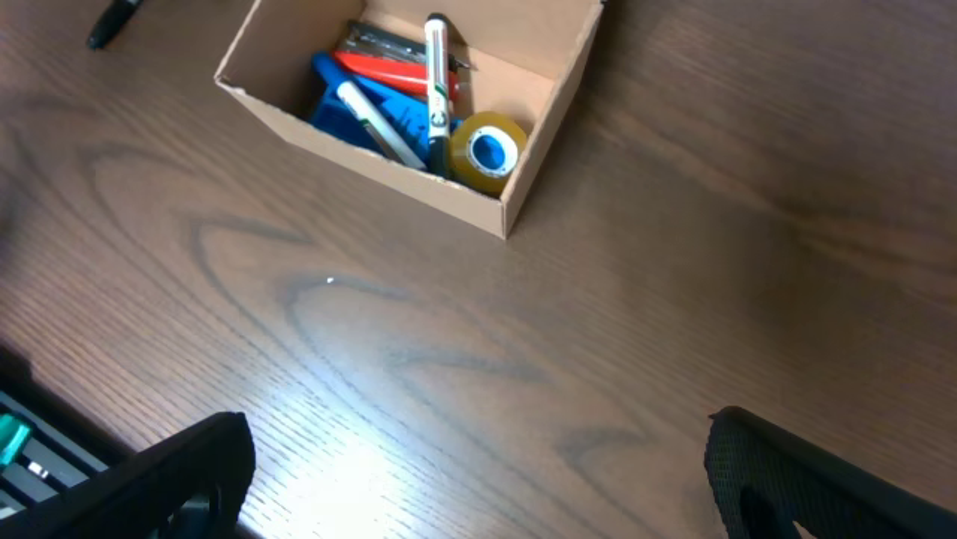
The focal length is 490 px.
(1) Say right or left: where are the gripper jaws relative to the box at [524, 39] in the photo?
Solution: Left.
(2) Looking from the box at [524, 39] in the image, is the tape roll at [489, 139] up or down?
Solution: Down.
